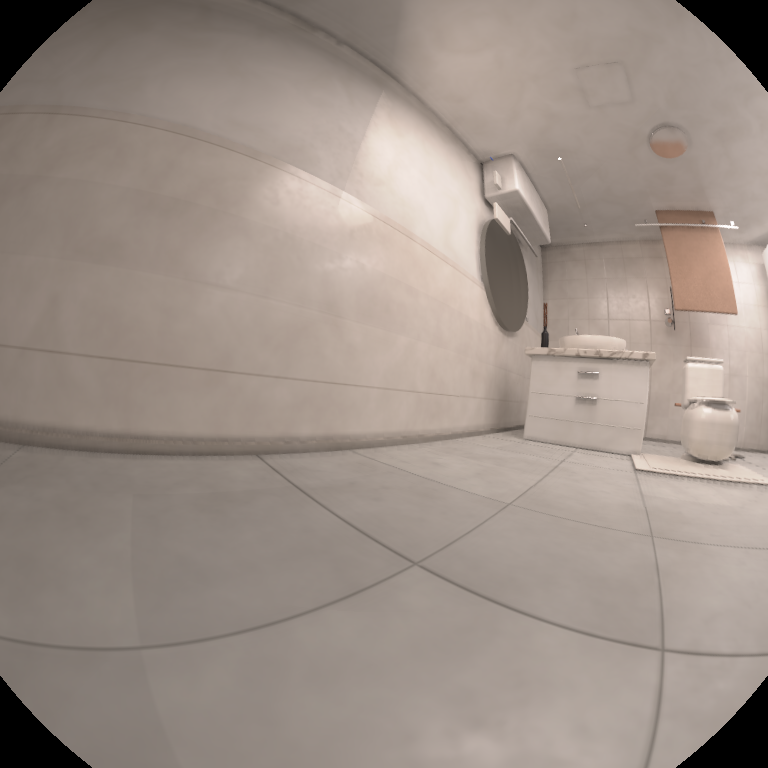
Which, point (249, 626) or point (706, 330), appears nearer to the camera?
point (249, 626)

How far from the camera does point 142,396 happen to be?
730 mm

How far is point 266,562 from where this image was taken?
0.389 metres

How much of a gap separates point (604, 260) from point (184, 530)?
4704 millimetres

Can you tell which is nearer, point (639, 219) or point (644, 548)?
point (644, 548)

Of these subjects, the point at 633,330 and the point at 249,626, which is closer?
the point at 249,626

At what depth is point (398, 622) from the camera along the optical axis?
295 mm

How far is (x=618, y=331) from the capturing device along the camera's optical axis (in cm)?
285.2

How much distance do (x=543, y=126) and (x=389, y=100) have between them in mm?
1361

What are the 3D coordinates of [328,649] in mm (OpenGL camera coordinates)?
(-64, -307, -232)

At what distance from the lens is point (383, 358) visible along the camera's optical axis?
149.2 cm

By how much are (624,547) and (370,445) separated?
115.9cm

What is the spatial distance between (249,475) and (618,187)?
153.21 inches

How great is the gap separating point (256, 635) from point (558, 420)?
2.301m

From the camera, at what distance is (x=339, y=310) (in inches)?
50.28

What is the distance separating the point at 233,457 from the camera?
91.3 centimetres

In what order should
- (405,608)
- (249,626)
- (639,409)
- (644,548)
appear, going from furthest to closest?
(639,409) > (644,548) > (405,608) > (249,626)

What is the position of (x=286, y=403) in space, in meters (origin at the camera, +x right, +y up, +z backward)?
(-0.395, -0.079, -1.130)

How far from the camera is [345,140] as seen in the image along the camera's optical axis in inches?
46.67

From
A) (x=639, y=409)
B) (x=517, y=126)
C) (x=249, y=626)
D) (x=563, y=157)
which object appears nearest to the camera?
(x=249, y=626)

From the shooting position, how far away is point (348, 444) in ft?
4.294

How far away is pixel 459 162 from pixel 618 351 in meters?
2.035

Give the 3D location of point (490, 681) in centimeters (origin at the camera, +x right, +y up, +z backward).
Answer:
(11.7, -32.7, -18.2)
